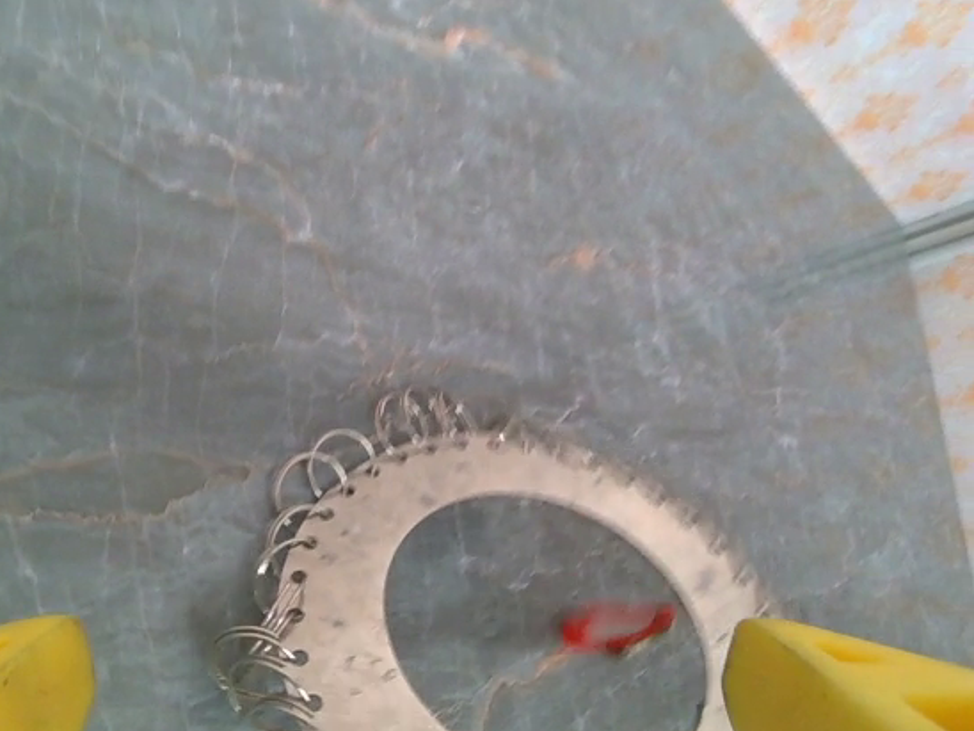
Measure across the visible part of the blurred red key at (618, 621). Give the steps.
Physical size ≈ 2.0 cm
Edge pixels: (618, 602), (618, 655)
Size in pixels = 655 − 602 = 53 px
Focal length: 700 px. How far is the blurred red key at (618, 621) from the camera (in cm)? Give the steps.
Distance = focal length × physical size ÷ size in pixels = 700 × 2.0 ÷ 53 = 26.4 cm
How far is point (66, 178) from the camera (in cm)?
18.0
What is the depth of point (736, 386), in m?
0.401
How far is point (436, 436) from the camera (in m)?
0.239
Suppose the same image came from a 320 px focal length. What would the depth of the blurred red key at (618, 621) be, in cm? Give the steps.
Distance = focal length × physical size ÷ size in pixels = 320 × 2.0 ÷ 53 = 12.1 cm
